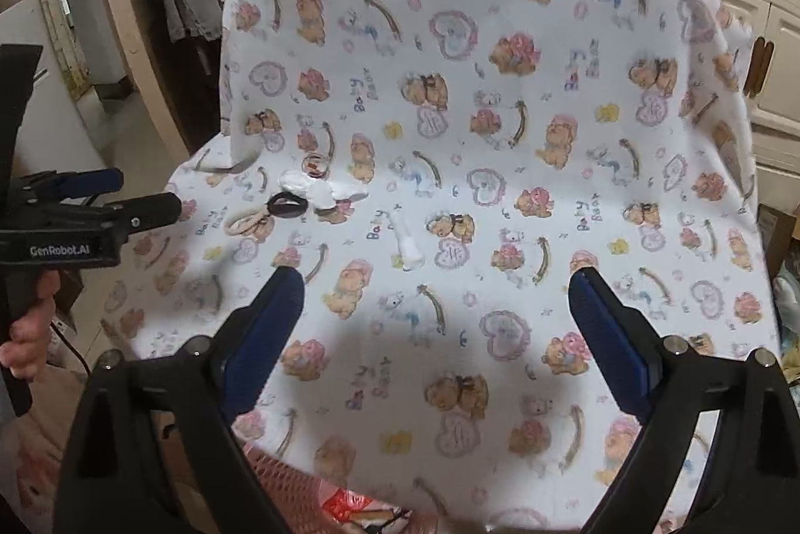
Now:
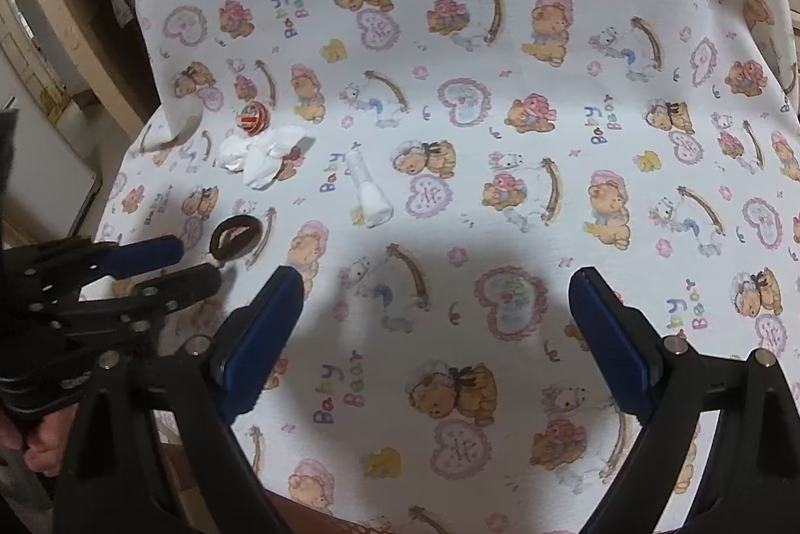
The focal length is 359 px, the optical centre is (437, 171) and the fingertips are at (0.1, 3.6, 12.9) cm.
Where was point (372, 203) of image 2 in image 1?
[410, 254]
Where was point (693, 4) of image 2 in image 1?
[669, 130]
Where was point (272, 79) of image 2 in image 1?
[333, 139]
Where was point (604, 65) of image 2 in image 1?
[595, 172]
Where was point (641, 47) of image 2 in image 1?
[625, 161]
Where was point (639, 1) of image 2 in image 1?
[627, 127]
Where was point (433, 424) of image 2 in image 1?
[440, 415]
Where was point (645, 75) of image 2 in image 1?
[626, 181]
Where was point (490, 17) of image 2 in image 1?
[516, 127]
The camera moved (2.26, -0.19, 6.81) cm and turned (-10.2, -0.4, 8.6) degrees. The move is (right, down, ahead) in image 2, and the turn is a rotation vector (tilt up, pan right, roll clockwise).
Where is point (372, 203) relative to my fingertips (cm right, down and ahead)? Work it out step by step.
In image 1: (410, 254)
Lens distortion: small
With the camera's turn undone = (410, 254) rotated by (10.2, 0.4, -8.6) degrees = (421, 192)
Shift in x = 421 − 372 = 49 px
Pixels from centre = 421 − 437 = -16 px
Depth = (focal length × move right − pixels from centre × move ahead) / shift = (359 × 2.26 − (-16) × 6.81) / 49 = (811.34 − (-108.96)) / 49 = 920.3 / 49 = 18.8 cm
Right of the camera = (x − centre x) × depth / focal length = (372 − 437) × 18.8 / 359 = -3.4 cm
Down from the camera = (y − centre y) × depth / focal length = (203 − 171) × 18.8 / 359 = 1.7 cm
From the fingertips = (right, down, depth) − fingertips = (-3.4, 1.7, 18.8) − (0.1, 3.6, 12.9) = (-3.5, -1.9, 5.9) cm
Between the fingers? no
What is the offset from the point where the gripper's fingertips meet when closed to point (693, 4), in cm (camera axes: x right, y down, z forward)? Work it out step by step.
In image 1: (669, 130)
Lens distortion: too large to triangulate
Depth by eye ≈ 14.7 cm
Right of the camera ≈ 14.4 cm
Down from the camera ≈ -9.4 cm
From the fingertips = (right, down, depth) − fingertips = (14.4, -9.4, 14.7) − (0.1, 3.6, 12.9) = (14.3, -13.0, 1.8) cm
Between the fingers? no
